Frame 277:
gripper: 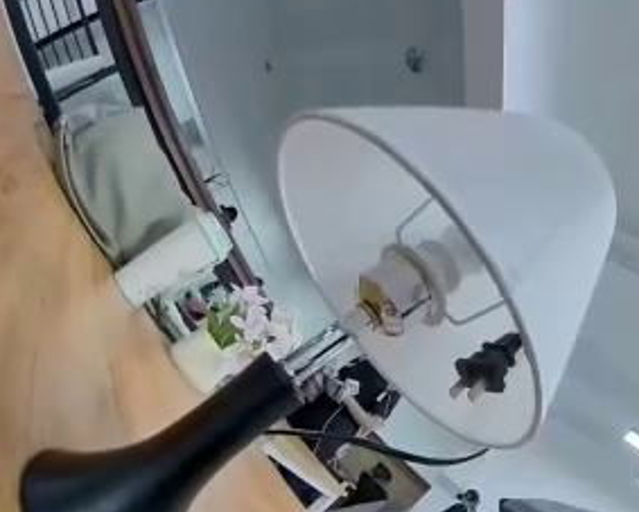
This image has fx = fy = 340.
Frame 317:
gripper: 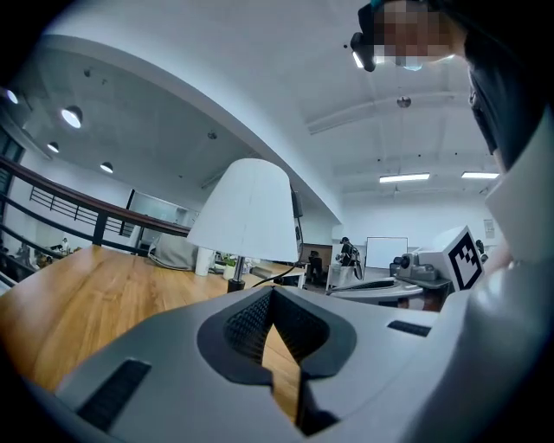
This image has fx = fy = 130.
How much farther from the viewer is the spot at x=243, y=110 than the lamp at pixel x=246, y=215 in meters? 0.921 meters
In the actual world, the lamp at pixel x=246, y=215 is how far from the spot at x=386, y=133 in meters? 3.067 meters
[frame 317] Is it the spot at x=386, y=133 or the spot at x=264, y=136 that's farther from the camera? the spot at x=386, y=133
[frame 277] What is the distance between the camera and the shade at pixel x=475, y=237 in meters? 0.096 meters
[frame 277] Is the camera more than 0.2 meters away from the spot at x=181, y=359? yes
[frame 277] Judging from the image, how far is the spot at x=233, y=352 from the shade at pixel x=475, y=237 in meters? 0.555 meters
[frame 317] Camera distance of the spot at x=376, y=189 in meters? 3.414 meters
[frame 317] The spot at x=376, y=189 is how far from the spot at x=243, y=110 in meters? 4.170 meters
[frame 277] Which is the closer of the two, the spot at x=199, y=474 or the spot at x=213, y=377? the spot at x=199, y=474
